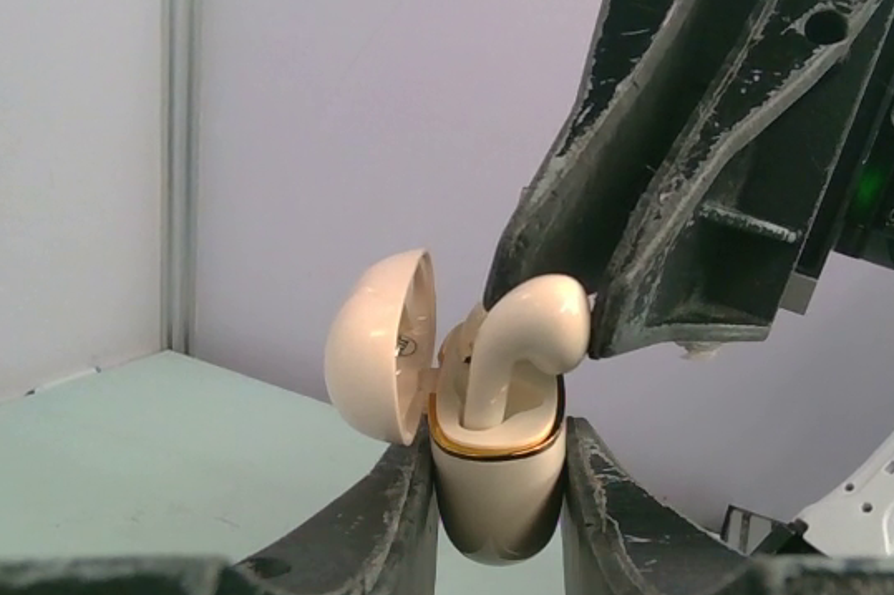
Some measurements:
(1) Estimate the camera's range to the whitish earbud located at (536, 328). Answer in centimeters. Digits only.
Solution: 10.6
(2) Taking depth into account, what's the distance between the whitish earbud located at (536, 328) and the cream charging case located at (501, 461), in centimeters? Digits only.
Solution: 2.1
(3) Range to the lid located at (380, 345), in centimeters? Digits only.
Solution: 10.8
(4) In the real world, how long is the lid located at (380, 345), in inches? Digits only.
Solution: 1.2
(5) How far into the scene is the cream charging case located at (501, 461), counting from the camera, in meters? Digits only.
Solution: 0.110
